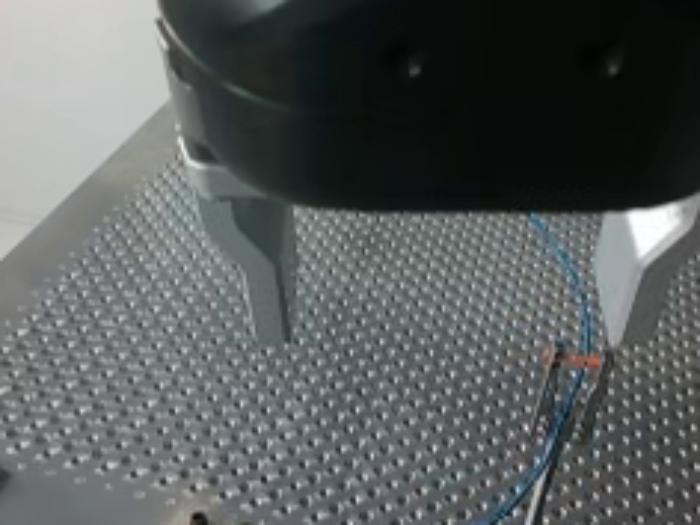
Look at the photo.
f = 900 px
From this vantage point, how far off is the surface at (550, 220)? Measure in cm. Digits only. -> 87.8
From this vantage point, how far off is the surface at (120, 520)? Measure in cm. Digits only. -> 55.1
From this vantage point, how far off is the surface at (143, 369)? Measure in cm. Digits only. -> 66.4
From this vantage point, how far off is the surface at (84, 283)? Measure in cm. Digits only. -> 74.3
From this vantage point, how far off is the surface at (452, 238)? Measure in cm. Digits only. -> 83.9
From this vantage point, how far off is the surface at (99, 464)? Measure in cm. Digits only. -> 58.7
